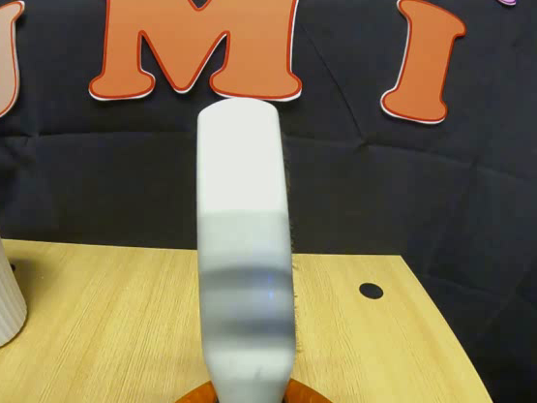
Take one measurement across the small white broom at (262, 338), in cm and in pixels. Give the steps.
Physical size ≈ 3.3 cm
Opposite edges: (202, 342), (295, 337)
Size in the image = sqrt((295 - 202)^2 + (342 - 337)^2) = 93 px
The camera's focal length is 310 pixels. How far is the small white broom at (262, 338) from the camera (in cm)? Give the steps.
Distance = focal length * physical size / size in the image = 310 * 3.3 / 93 = 11.0 cm
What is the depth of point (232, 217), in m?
0.11
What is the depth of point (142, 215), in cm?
57.4
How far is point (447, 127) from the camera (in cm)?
45.5
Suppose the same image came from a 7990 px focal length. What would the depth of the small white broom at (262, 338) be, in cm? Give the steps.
Distance = focal length * physical size / size in the image = 7990 * 3.3 / 93 = 283.5 cm
